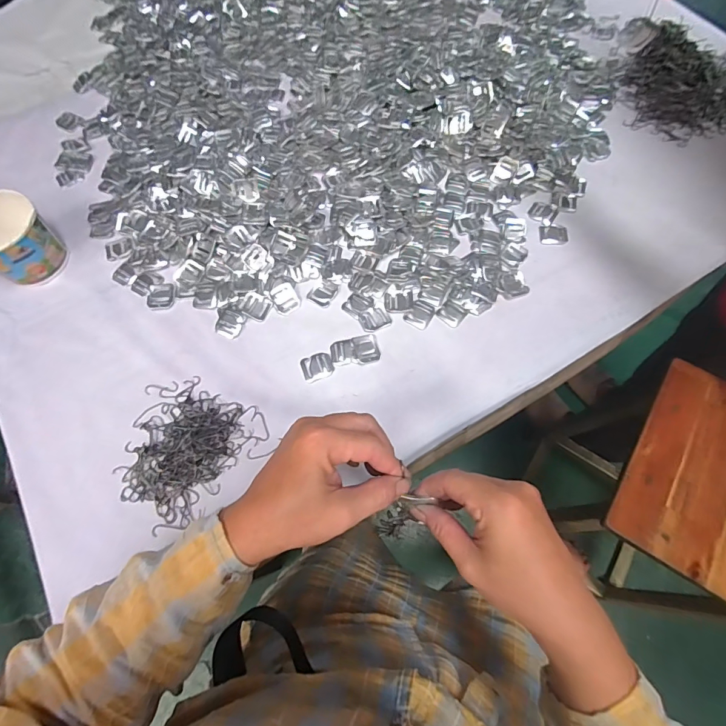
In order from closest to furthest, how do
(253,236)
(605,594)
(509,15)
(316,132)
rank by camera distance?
(253,236)
(316,132)
(509,15)
(605,594)

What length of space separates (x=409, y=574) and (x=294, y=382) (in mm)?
337

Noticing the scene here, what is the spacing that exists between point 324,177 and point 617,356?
934 mm

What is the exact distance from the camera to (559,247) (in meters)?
0.533

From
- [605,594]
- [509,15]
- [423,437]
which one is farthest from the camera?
[605,594]

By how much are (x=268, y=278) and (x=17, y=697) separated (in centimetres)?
41.3

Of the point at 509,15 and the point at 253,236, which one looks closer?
the point at 253,236

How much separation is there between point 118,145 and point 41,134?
125 millimetres

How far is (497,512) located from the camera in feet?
0.797

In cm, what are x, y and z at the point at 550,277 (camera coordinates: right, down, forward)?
(23.5, -10.7, 51.4)

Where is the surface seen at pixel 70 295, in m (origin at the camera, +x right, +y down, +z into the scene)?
(-0.360, -0.083, 0.505)

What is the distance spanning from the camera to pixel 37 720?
23.0 centimetres

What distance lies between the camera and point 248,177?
550 mm

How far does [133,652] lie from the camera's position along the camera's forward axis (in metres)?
0.245

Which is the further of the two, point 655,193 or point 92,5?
point 92,5

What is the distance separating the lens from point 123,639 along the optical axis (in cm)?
24.6

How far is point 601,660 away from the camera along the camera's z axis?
0.229 meters

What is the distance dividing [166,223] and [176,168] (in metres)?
0.079

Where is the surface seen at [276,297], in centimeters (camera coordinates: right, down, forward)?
(-10.7, -8.1, 50.3)

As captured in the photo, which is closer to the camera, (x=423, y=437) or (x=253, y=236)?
(x=423, y=437)

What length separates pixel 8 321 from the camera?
50.5cm

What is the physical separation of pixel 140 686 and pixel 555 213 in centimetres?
63.7

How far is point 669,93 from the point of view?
2.037 feet
